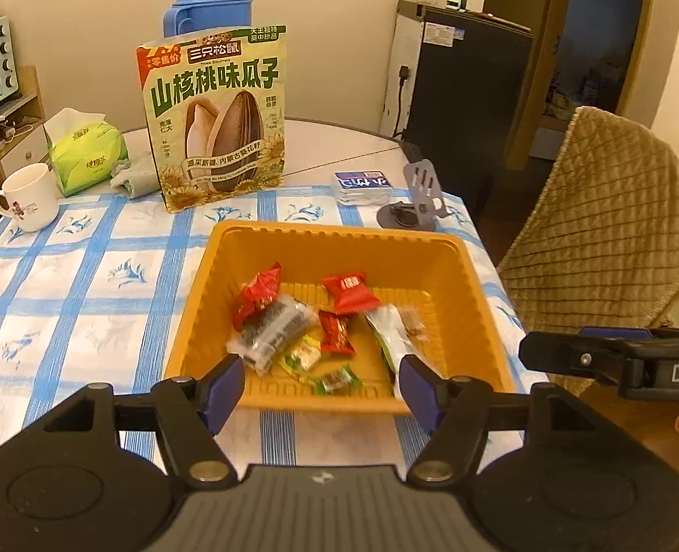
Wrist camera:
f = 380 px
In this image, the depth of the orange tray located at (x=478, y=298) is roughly 14in.
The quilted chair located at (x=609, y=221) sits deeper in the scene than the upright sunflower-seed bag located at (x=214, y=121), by 7in.
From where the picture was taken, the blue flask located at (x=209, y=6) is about 17in away.
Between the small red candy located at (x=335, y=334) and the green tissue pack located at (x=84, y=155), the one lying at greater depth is the green tissue pack.
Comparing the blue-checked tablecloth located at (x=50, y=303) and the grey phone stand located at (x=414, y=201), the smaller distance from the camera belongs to the blue-checked tablecloth.
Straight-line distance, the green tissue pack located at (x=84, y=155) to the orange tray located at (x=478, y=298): 24in.
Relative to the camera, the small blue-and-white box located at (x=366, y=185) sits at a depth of 22in.
